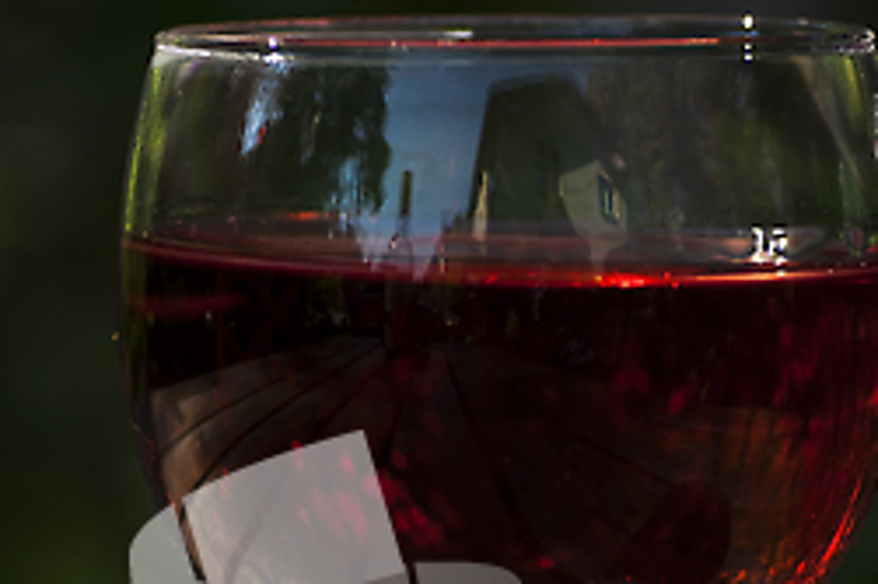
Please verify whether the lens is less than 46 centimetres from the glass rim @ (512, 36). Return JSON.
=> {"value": true}
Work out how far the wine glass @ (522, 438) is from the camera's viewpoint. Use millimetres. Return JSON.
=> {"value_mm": 341}
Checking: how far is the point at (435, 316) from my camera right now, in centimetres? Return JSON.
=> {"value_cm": 33.9}
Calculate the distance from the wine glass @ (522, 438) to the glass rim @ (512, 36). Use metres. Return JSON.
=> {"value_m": 0.040}
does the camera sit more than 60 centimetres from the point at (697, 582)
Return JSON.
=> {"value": false}
